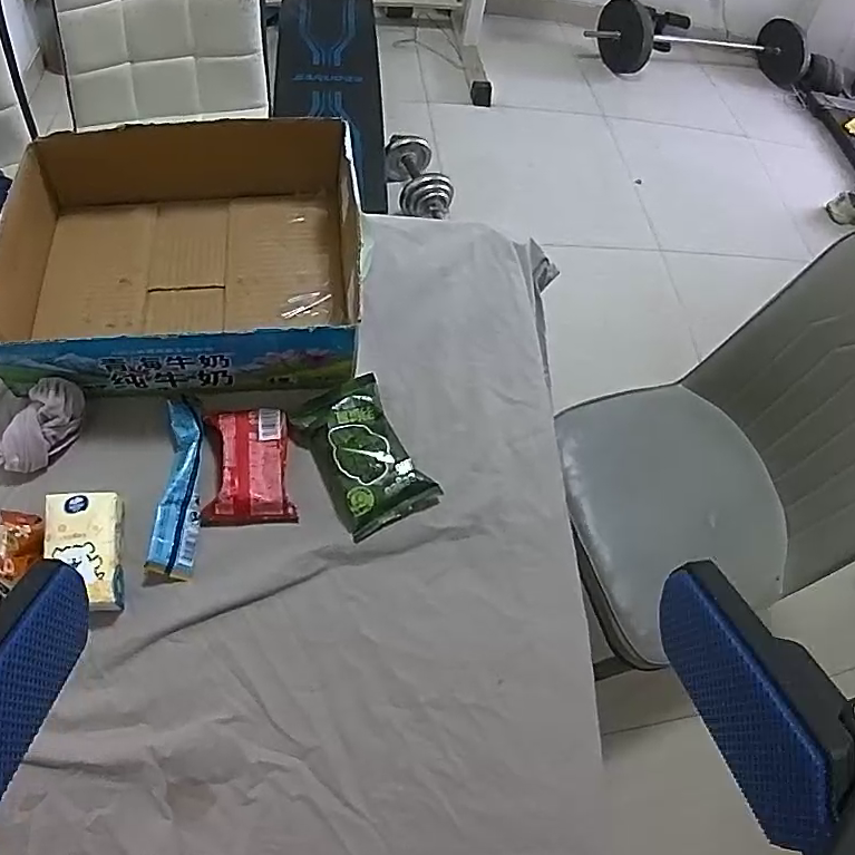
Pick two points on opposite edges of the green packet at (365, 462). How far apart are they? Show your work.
Physical span ≈ 11.9 cm
Opposite edges: (326, 398), (400, 520)
Apparent span = √((400 - 326)² + (520 - 398)²) = 143 px
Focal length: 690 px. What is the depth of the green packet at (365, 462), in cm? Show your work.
Distance = focal length × physical span / apparent span = 690 × 11.9 / 143 = 57.4 cm
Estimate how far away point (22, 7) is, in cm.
177.4
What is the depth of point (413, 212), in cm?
163.6
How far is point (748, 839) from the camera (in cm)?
92.8
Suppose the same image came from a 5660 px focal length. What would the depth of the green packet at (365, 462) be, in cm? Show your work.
Distance = focal length × physical span / apparent span = 5660 × 11.9 / 143 = 471.0 cm
